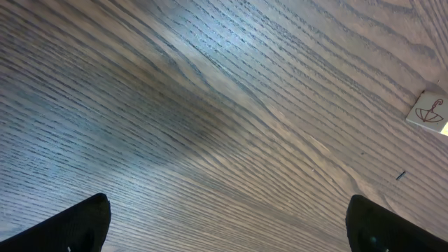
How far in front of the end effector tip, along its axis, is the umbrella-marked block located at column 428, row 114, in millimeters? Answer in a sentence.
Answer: Along the tool axis, the umbrella-marked block located at column 428, row 114 sits beyond the tool tip by 114 millimeters.
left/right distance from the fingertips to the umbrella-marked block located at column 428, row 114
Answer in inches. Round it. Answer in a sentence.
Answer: Lining my fingers up with the umbrella-marked block located at column 428, row 114 takes a sideways move of 7 inches to the right.
